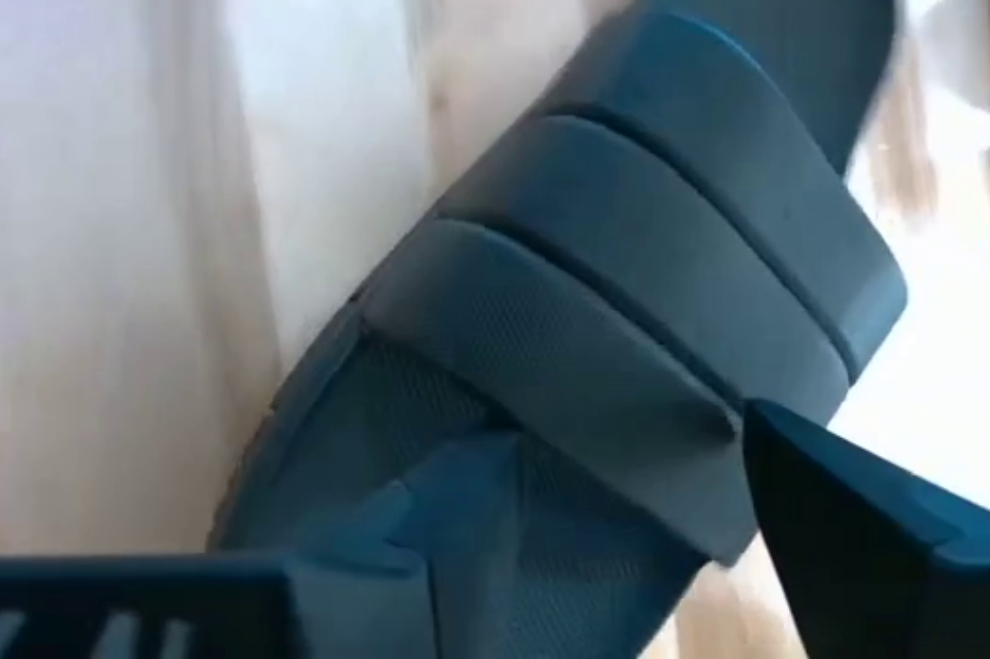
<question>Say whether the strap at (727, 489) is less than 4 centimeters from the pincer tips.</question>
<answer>yep</answer>
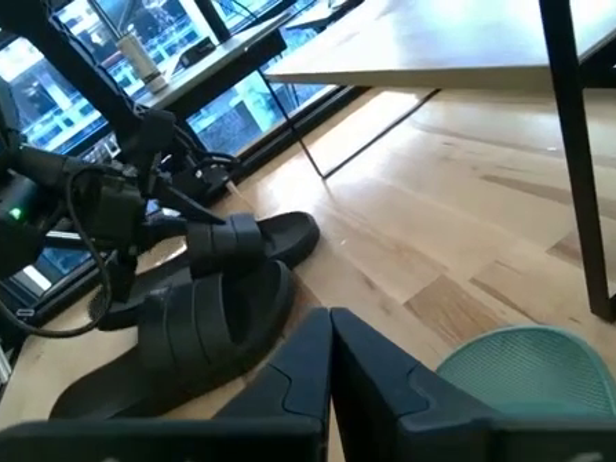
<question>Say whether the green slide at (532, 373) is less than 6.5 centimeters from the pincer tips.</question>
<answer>nope</answer>
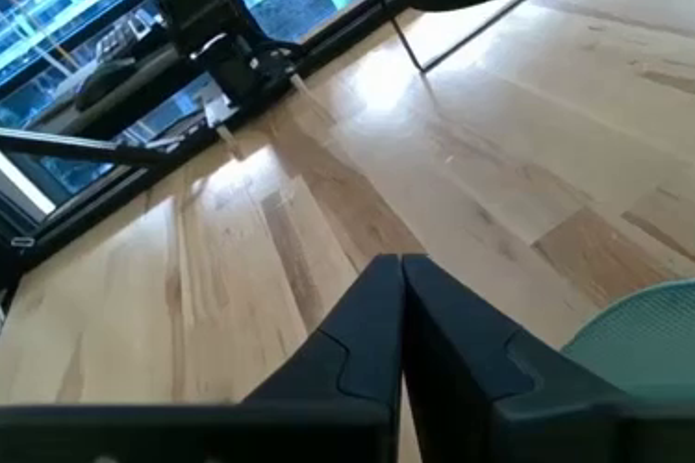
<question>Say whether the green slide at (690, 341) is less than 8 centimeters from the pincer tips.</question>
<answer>nope</answer>
